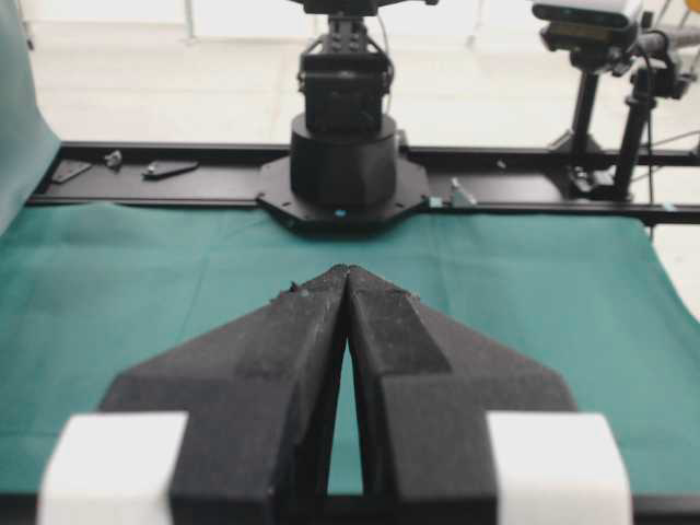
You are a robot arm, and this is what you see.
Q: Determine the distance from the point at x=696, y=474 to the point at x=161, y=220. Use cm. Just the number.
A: 49.4
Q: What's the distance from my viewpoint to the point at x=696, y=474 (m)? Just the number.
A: 0.465
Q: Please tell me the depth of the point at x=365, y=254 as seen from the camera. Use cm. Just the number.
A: 63.9
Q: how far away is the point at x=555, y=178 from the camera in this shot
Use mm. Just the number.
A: 815
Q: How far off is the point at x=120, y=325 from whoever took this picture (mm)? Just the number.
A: 537
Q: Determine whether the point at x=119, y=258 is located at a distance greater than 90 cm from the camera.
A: no
